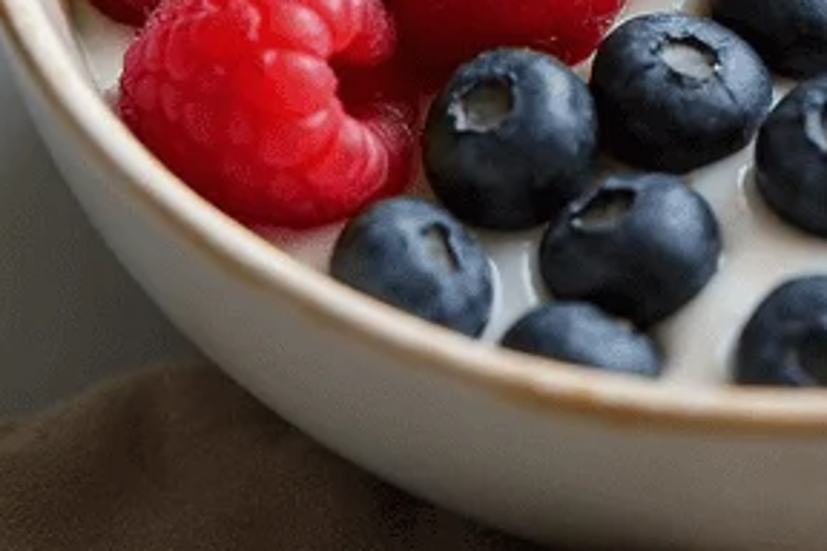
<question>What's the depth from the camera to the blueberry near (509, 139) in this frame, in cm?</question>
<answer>Around 32.7cm.</answer>
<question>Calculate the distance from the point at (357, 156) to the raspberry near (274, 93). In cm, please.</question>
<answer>It comes to 0.9cm.</answer>
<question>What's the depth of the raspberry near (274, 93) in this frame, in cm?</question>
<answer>About 32.4cm.</answer>
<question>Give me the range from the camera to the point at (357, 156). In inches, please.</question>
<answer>Approximately 12.9in.</answer>
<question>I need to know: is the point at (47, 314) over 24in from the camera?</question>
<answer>no</answer>
